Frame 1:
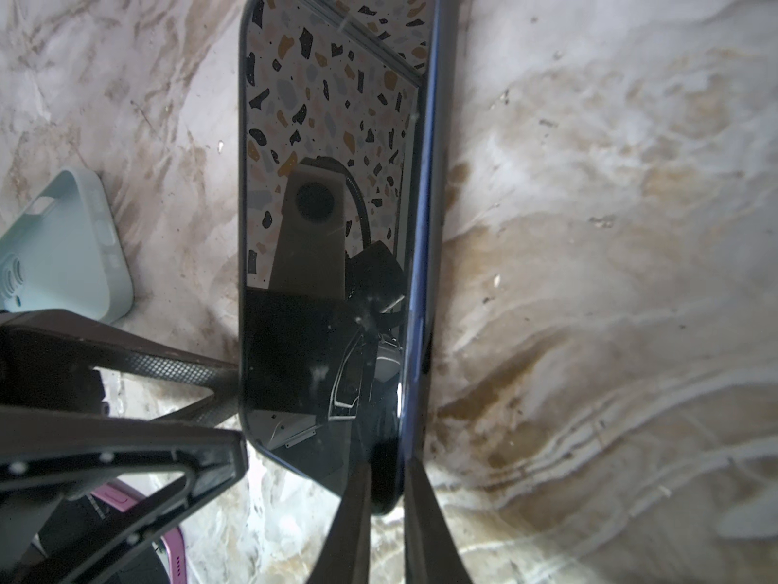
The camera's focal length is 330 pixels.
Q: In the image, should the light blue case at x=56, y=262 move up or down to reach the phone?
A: Up.
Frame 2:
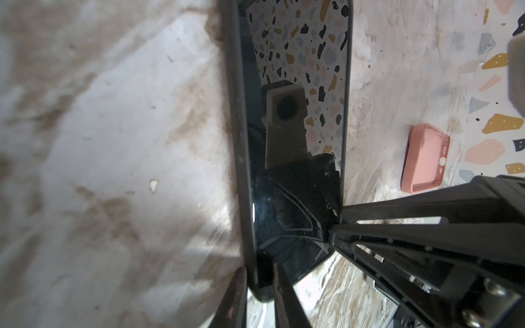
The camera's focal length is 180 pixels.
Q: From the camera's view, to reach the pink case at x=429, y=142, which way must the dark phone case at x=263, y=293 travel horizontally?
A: Right.
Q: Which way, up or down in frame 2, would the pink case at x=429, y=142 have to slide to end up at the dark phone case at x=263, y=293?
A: Down.
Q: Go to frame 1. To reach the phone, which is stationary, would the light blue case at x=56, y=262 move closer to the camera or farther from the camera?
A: Closer.
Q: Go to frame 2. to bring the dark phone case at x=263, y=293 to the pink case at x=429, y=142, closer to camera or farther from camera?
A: Farther.
